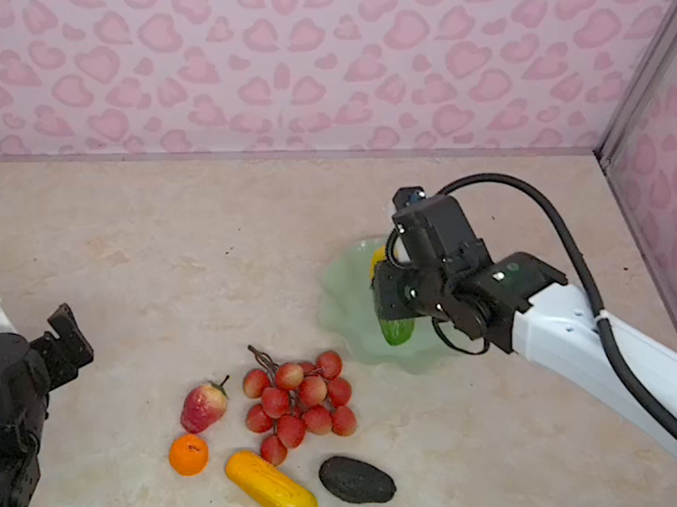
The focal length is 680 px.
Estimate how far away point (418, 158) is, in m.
1.238
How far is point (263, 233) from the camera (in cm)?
113.1
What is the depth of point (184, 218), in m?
1.153
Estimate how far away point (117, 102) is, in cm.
117.8
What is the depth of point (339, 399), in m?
0.910
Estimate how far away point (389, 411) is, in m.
0.925
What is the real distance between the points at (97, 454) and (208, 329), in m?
0.234
